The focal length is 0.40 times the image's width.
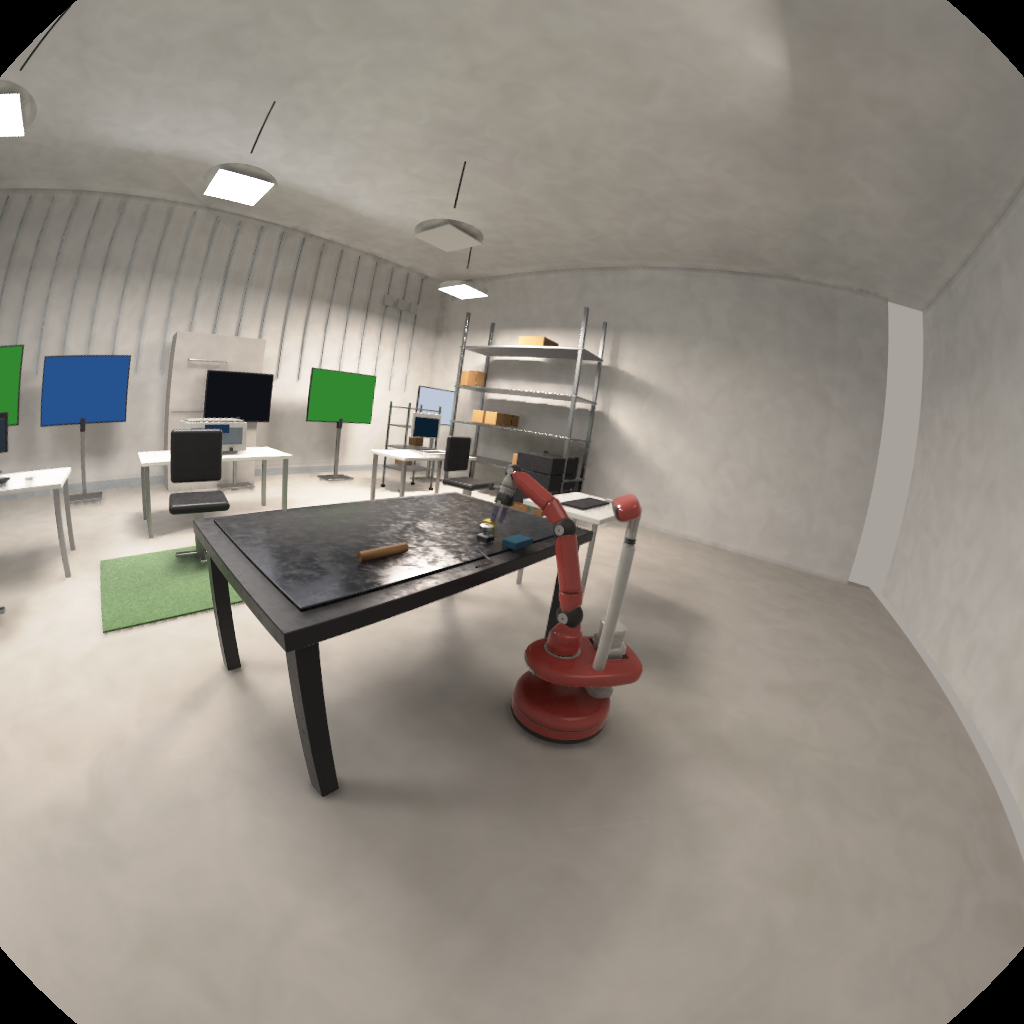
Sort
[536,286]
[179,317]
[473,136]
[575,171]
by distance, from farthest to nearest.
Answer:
[536,286] > [179,317] > [575,171] > [473,136]

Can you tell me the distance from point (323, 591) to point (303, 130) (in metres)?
4.900

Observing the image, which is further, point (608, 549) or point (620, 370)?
point (620, 370)

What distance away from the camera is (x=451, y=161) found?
345.7 cm

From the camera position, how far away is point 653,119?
226.4cm

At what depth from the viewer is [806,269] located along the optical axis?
13.178ft

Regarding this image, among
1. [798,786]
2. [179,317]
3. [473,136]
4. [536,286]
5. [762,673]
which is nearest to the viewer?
[798,786]

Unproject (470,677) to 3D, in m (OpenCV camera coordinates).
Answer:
(-0.224, 0.892, 2.053)

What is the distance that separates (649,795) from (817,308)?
6.571 metres

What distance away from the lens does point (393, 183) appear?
3958mm

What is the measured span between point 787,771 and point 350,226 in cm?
828.0

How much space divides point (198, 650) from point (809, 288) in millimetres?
7972

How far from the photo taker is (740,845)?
100.8 centimetres

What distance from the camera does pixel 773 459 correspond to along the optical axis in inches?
201.31

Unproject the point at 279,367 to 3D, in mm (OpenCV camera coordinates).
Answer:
(-3977, -2471, 5842)

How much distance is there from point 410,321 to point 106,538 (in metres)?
7.160

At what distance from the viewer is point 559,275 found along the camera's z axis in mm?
6731

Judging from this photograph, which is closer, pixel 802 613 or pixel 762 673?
pixel 762 673

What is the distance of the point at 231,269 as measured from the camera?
455.2 centimetres

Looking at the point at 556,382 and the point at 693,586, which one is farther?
the point at 556,382

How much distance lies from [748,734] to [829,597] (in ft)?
11.673

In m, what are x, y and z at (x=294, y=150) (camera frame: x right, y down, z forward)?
(-2.555, -4.246, 2.900)

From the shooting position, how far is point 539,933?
723 mm
